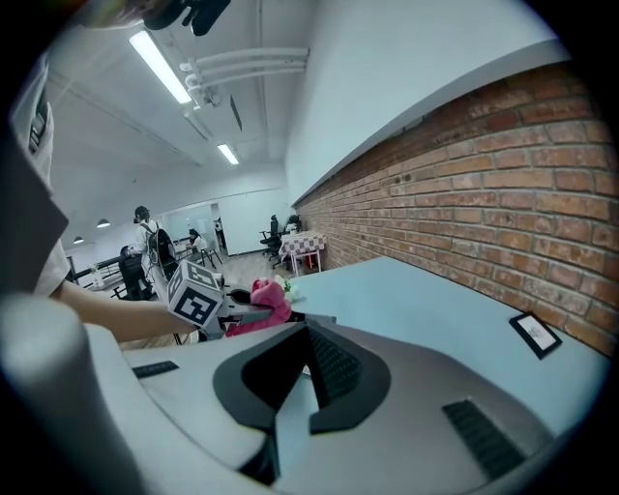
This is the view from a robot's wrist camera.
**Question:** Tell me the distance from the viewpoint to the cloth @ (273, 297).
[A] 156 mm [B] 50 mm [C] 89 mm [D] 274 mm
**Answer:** D

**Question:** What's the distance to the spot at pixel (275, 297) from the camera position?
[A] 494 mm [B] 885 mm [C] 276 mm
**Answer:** C

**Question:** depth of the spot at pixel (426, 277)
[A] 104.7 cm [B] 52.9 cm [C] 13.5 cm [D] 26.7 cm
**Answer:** B

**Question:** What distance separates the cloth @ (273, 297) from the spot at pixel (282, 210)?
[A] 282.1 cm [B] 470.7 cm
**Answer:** B

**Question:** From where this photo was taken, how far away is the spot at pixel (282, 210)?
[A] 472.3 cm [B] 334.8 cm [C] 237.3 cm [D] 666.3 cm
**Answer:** A

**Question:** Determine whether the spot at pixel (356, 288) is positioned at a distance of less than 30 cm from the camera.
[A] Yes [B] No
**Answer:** B

